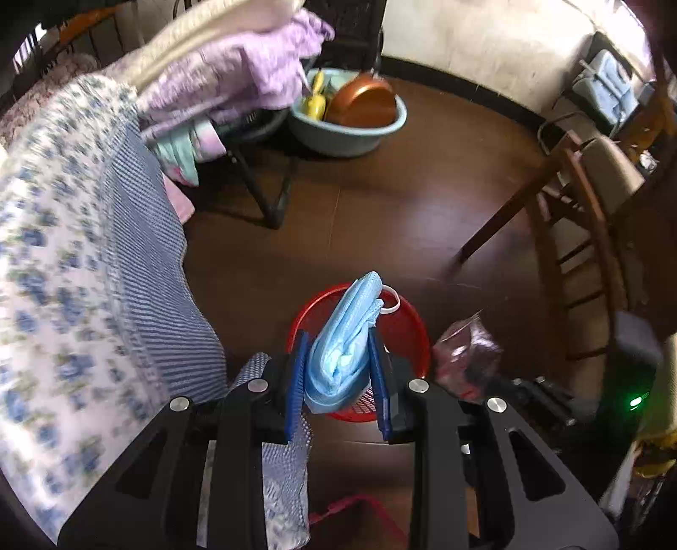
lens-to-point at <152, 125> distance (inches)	12
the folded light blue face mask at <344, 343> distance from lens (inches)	4
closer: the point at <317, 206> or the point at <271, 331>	point at <271, 331>
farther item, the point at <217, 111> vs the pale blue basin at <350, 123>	pale blue basin at <350, 123>
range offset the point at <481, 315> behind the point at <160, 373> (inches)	17
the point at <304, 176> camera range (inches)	28
